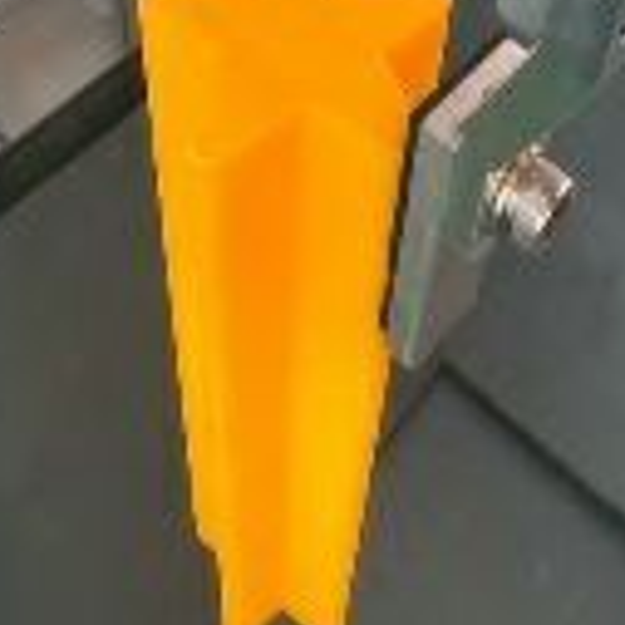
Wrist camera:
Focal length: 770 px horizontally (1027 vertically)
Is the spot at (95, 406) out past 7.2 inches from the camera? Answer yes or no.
yes
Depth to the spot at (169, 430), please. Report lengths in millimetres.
Close to 401 millimetres.
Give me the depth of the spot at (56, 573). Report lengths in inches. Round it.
Depth: 14 inches.
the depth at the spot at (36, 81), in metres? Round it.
0.97 metres, roughly.
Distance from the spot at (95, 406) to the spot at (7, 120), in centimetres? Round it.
It's about 68 centimetres.
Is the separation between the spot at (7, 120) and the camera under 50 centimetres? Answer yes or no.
no
